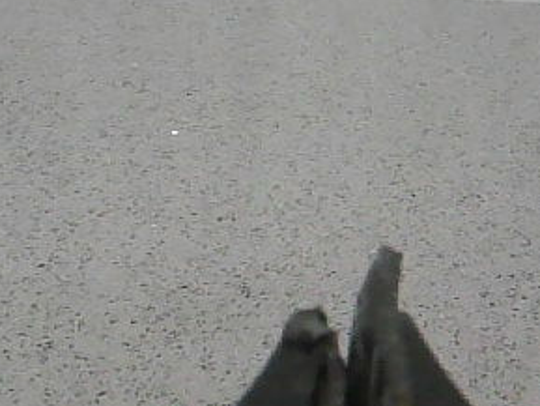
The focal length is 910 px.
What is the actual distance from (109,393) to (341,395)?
0.275 m

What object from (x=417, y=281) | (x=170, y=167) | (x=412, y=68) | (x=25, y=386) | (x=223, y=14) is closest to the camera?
(x=25, y=386)

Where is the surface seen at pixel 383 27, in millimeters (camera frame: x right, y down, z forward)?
(90, -140, 720)

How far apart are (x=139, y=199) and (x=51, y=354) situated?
12.4 centimetres

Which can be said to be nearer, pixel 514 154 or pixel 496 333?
pixel 496 333

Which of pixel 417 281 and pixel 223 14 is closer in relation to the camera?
pixel 417 281

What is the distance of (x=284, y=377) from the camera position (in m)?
0.103

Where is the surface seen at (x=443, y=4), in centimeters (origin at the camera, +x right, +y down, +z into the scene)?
(14.8, -16.9, 76.8)

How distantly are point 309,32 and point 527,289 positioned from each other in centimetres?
33.6

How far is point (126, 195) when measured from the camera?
498 mm

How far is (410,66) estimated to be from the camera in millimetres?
653

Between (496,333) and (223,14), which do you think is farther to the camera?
(223,14)

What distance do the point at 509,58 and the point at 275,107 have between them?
7.85 inches

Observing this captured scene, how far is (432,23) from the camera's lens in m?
0.732

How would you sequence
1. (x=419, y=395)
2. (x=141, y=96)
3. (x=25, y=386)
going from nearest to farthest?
(x=419, y=395) → (x=25, y=386) → (x=141, y=96)

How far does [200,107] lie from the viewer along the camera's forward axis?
0.589 m

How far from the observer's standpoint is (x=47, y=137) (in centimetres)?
55.0

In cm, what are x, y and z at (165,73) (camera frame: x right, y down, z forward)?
(-7.1, -8.8, 63.1)

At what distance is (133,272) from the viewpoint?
0.438m

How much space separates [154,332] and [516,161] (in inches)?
9.86

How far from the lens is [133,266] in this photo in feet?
1.452

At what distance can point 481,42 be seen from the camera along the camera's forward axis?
70.0 cm

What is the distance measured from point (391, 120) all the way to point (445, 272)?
164mm
